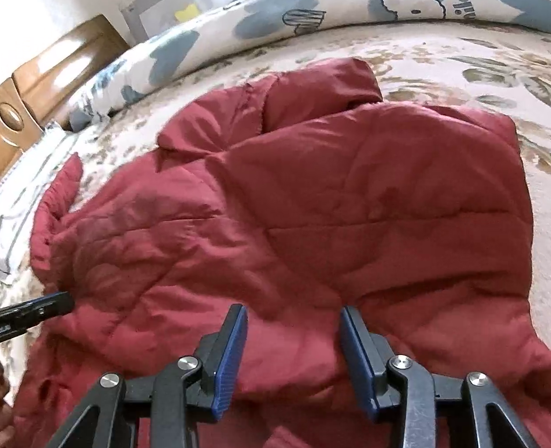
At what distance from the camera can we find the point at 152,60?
0.66 metres

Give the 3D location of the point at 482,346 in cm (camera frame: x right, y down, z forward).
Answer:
(7.9, 4.6, 7.4)

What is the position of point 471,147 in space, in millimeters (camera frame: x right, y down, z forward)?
(96, -40, 105)

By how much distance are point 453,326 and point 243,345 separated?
85 millimetres

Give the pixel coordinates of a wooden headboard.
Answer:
(11, 115)

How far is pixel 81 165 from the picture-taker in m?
0.48

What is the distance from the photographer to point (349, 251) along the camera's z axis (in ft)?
0.40

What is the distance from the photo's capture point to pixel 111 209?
0.567 feet

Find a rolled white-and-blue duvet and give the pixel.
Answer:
[371, 9]

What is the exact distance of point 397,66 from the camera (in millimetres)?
304

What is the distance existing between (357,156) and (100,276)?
0.585 ft

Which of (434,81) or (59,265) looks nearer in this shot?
(59,265)

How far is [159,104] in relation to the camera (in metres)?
0.59

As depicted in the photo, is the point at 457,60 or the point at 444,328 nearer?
the point at 444,328

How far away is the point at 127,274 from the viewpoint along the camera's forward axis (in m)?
0.15

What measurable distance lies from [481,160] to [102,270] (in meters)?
0.23

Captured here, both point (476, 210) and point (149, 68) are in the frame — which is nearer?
point (476, 210)

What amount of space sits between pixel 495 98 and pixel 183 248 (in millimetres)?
342

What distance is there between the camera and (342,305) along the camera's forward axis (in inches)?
4.48
